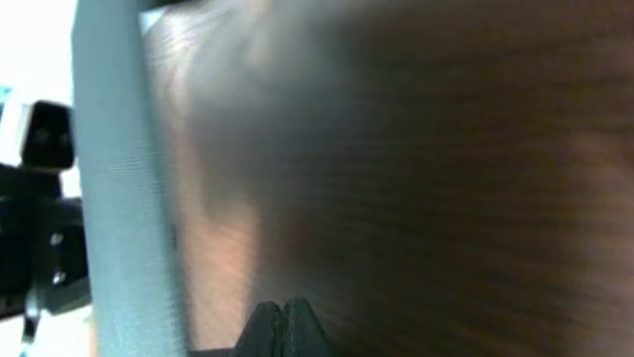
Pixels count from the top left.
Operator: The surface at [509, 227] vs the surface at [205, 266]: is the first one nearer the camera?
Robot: Yes.
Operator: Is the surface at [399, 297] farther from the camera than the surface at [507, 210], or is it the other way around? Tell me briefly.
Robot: The more distant is the surface at [399, 297].
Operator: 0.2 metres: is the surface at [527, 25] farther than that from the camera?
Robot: No.
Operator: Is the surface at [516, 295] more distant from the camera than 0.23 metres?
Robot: No.
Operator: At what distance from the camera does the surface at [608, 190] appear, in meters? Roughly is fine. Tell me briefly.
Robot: It's 0.12 metres away.
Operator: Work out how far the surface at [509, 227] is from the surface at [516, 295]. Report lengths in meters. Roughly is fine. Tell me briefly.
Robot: Somewhere around 0.02 metres.
